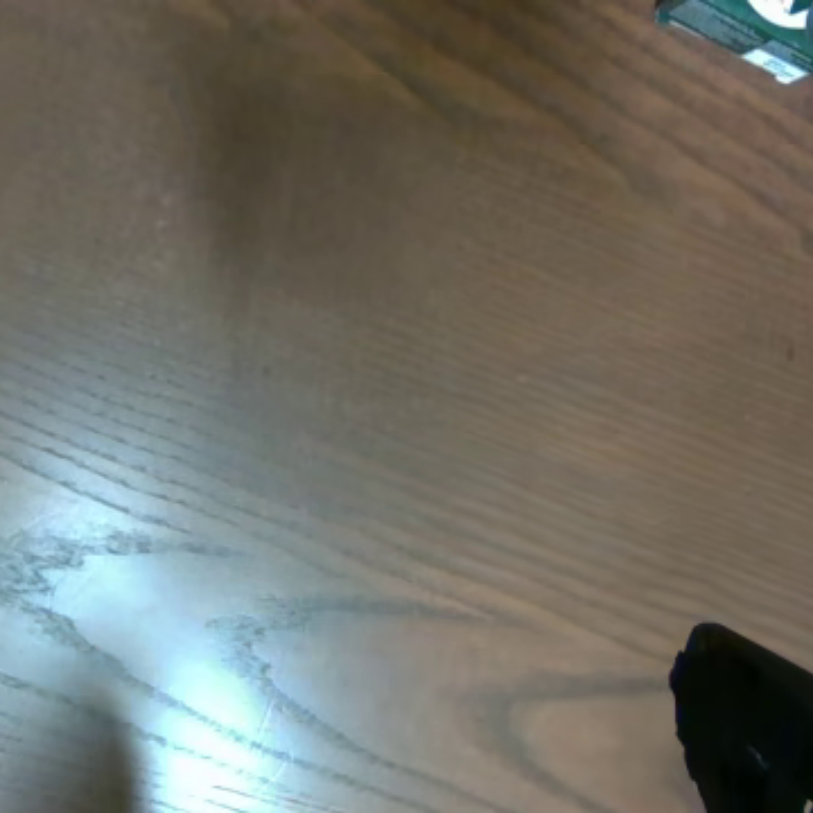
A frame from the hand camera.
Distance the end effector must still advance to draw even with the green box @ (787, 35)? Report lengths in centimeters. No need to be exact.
roughly 22 cm
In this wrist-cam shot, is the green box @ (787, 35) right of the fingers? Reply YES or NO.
YES
